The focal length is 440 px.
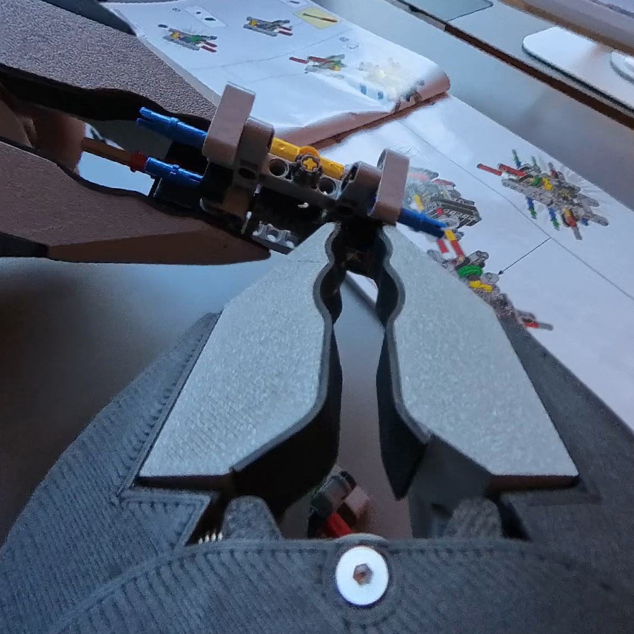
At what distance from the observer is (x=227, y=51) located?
360mm

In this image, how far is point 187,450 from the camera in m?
0.072

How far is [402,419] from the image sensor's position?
0.073 metres

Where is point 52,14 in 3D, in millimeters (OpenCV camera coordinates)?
(-79, -92, 133)

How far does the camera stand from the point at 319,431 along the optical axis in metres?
0.074

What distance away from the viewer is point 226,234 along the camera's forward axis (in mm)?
145

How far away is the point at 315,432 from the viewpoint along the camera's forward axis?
0.242ft

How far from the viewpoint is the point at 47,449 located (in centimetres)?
19.4

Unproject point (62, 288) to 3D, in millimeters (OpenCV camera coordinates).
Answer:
(-126, -16, 236)

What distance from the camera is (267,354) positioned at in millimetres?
88

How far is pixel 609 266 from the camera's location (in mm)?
247
